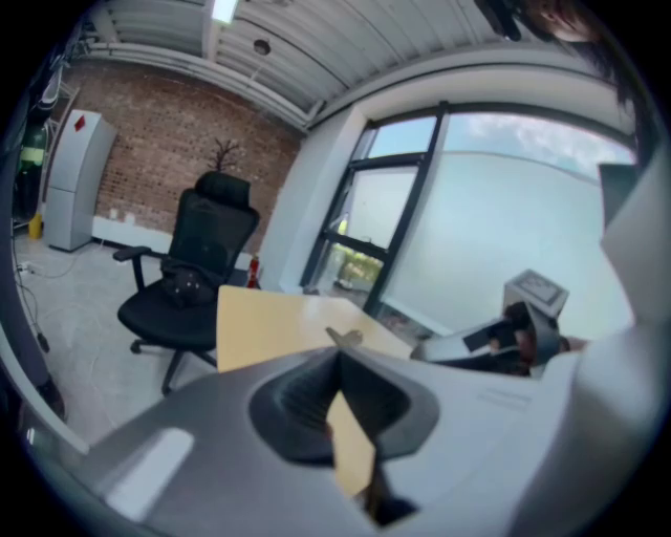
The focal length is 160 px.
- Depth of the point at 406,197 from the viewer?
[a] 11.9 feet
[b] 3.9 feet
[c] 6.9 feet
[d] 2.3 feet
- [b]
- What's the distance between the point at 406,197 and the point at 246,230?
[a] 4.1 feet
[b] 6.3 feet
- [a]
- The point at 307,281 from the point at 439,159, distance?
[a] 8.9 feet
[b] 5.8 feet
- [b]
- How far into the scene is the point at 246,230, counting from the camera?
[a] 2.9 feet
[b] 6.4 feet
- [a]
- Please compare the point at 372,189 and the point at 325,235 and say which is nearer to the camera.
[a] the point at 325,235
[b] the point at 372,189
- [b]
